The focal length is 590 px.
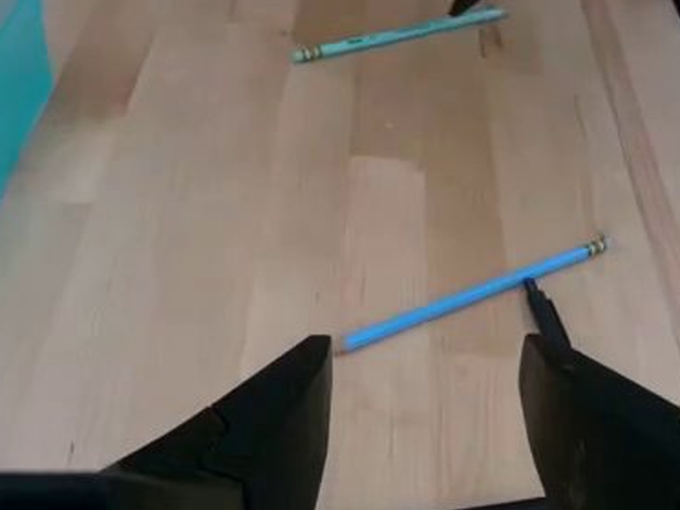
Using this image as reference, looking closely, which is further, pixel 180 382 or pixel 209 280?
pixel 209 280

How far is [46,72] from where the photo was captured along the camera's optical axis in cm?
37.3

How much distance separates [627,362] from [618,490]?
0.891 feet

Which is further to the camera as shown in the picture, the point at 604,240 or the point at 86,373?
the point at 604,240

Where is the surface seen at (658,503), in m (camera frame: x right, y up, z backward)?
(0.035, -0.027, -0.062)

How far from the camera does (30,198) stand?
1.106 feet

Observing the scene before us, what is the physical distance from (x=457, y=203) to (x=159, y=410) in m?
0.205

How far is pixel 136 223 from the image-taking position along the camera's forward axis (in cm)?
33.4

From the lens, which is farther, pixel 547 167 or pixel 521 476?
pixel 547 167

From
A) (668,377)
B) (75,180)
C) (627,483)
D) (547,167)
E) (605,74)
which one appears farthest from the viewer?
(605,74)

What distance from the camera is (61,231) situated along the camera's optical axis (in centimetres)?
32.7

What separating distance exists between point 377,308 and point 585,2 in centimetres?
36.3

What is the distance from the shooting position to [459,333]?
31.2 centimetres

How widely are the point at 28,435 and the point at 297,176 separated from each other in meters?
0.195

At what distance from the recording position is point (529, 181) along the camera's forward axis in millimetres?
376

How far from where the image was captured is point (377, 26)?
0.451 meters

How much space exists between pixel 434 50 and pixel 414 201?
0.491ft

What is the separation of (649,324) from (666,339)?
0.46 inches

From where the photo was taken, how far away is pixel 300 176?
36.3 cm

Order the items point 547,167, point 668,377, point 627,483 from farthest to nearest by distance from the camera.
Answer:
point 547,167 > point 668,377 > point 627,483

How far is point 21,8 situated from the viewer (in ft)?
1.074

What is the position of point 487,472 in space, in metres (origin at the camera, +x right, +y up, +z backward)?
(0.069, -0.102, -0.272)

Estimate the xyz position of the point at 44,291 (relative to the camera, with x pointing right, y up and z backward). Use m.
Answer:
(-0.149, -0.019, -0.307)
